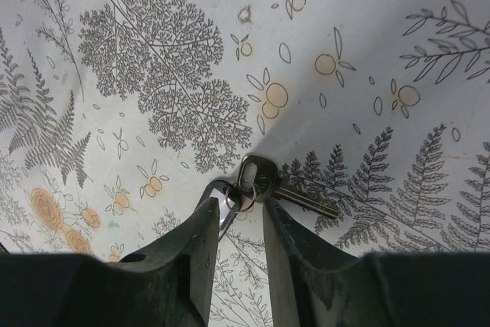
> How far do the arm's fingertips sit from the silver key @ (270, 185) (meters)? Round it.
0.02 metres
